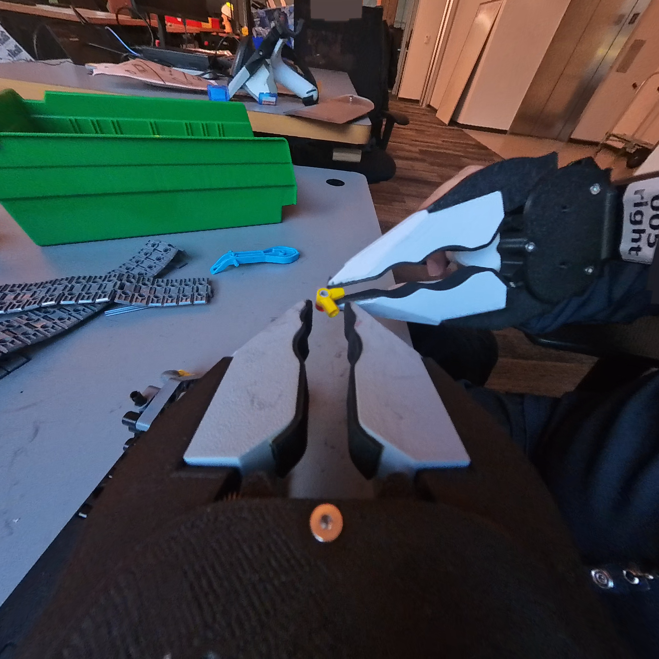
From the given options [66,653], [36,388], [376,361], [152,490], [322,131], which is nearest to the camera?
[66,653]

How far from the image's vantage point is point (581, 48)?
12.529ft

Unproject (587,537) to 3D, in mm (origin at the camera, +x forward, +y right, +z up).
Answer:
(181, 168, -136)

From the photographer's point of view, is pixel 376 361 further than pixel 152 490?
Yes

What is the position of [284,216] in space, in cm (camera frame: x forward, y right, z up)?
(39.7, -6.4, 16.2)

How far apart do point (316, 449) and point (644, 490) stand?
203mm

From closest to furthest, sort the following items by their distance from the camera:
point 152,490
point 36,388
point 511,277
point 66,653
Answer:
point 66,653
point 152,490
point 511,277
point 36,388

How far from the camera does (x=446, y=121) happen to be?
15.603ft

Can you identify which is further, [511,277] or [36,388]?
[36,388]

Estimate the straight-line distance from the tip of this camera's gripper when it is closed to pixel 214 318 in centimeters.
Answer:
13.8

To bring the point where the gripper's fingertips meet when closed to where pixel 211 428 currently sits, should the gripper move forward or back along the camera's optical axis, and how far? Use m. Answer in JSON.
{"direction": "back", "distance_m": 0.082}

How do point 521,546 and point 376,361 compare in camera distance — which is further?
point 376,361

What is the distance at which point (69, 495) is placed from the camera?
5.72 inches

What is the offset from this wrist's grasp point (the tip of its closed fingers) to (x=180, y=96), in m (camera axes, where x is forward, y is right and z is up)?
(0.376, -0.285, 0.429)

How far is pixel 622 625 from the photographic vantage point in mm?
150

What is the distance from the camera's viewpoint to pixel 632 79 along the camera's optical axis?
381.0 centimetres

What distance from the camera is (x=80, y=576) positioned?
4.6cm

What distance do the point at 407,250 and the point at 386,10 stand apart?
3942mm

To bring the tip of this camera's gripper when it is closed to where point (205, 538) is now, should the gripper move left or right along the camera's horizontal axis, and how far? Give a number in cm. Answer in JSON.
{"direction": "left", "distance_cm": 2.1}

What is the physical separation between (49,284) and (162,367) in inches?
5.24

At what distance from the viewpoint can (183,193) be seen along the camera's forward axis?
1.004ft

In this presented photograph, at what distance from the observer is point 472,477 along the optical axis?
6.1 cm

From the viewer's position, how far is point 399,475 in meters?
0.060

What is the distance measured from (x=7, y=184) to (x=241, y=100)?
46.1 cm

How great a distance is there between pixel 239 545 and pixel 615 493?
0.828 feet

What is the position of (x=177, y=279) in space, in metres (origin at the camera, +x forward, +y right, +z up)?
(0.265, -0.146, 0.048)

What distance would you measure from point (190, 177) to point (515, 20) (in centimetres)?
583.3
